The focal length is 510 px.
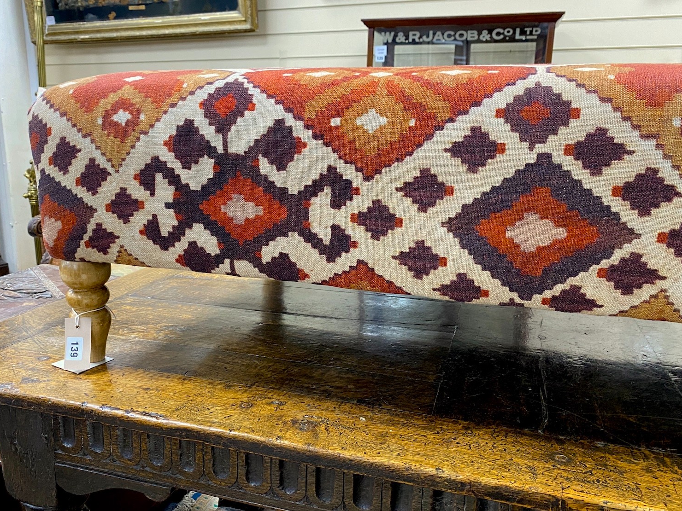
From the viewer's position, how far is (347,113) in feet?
1.97

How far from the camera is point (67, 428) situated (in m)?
0.78

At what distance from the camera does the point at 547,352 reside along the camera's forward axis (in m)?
0.96

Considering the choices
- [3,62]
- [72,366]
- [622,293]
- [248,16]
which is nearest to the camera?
[622,293]

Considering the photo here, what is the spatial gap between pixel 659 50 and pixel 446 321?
131cm

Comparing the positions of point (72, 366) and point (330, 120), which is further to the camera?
point (72, 366)

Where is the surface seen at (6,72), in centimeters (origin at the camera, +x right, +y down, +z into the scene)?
(-160, -88, 243)

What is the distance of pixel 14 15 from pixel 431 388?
2716 millimetres

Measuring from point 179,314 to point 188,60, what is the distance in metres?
1.50

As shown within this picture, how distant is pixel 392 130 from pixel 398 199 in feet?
0.26

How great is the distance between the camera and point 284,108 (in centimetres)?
62

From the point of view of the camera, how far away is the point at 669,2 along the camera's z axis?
1.67m

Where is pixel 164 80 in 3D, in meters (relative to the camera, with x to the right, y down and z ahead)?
(-0.24, -0.23, 0.68)

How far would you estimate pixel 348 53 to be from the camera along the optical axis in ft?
6.65

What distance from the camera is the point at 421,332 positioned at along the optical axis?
1.06m

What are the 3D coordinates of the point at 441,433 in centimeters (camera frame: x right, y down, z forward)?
(13, 23, 66)

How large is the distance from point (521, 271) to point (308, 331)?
557 millimetres

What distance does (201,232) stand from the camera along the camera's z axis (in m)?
0.69

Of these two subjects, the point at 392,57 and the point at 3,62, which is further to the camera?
the point at 3,62

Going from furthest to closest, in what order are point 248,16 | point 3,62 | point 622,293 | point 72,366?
point 3,62 > point 248,16 > point 72,366 > point 622,293

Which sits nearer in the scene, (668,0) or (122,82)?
(122,82)

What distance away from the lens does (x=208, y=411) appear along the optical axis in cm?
71

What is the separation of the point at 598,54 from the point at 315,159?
158 centimetres
